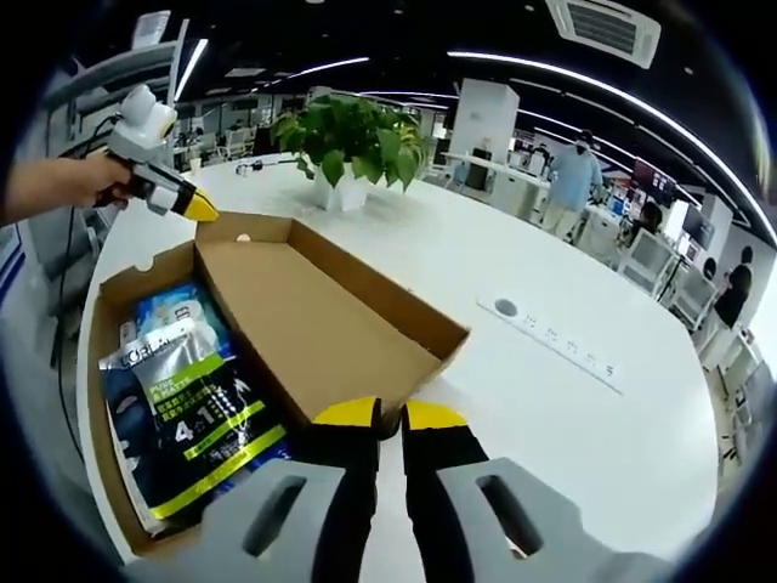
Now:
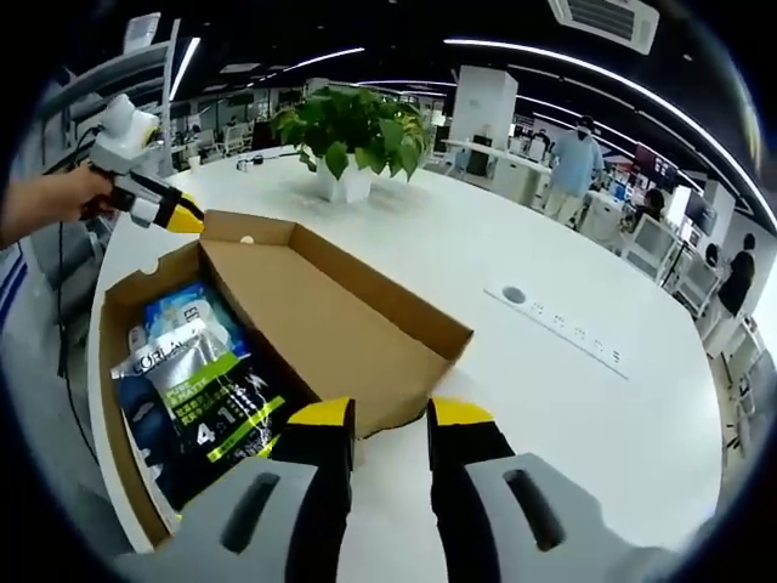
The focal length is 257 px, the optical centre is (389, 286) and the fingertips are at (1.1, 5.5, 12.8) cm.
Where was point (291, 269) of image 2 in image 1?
[286, 266]
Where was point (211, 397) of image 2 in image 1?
[192, 396]
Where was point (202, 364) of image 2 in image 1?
[187, 363]
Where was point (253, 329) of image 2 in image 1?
[238, 332]
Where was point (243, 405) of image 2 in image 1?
[223, 406]
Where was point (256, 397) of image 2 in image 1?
[237, 400]
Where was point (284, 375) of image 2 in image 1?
[265, 381]
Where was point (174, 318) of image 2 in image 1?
[165, 316]
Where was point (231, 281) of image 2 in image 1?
[221, 282]
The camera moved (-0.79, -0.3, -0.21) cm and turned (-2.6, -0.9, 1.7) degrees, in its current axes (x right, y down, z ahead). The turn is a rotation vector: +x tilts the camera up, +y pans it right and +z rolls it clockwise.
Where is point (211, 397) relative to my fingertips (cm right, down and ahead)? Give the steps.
In image 1: (192, 396)
Lens distortion: too large to triangulate
Estimated depth ≈ 13.8 cm
Right of the camera ≈ -12.8 cm
Down from the camera ≈ 7.9 cm
From the fingertips = (right, down, depth) - fingertips = (-12.8, 7.9, 13.8) - (1.1, 5.5, 12.8) = (-13.9, 2.4, 1.0) cm
Would the fingertips close on that exact spot? no
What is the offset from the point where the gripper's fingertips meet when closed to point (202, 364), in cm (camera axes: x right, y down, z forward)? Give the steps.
In image 1: (187, 363)
Lens distortion: too large to triangulate
Estimated depth ≈ 15.8 cm
Right of the camera ≈ -15.1 cm
Down from the camera ≈ 6.3 cm
From the fingertips = (right, down, depth) - fingertips = (-15.1, 6.3, 15.8) - (1.1, 5.5, 12.8) = (-16.2, 0.8, 3.0) cm
Would the fingertips close on that exact spot? no
